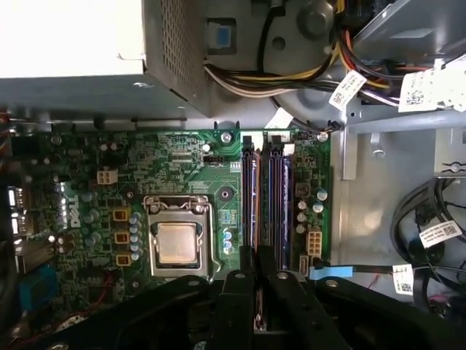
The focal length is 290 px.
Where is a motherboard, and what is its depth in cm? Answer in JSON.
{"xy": [121, 213], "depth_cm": 22.1}
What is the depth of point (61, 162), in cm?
22.3
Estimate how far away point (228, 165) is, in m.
0.220
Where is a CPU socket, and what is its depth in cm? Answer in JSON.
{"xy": [182, 248], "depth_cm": 22.5}
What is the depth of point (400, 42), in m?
0.164
